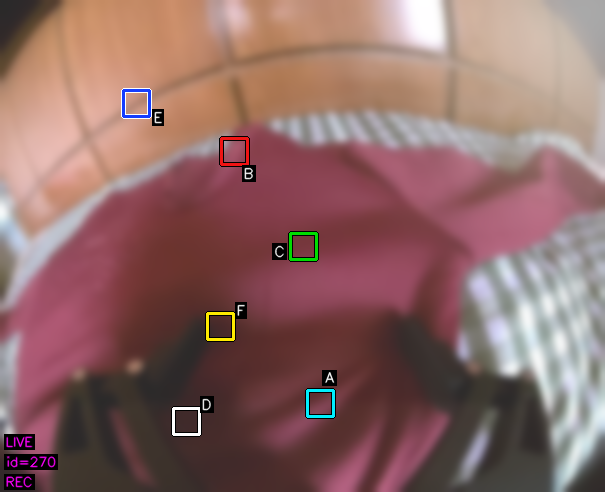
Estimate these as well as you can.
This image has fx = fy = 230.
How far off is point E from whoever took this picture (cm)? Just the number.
30.6

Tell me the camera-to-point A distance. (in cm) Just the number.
8.7

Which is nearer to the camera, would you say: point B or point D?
point D

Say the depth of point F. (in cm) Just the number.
11.4

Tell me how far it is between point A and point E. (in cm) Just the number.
55.0

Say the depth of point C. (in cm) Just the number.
13.7

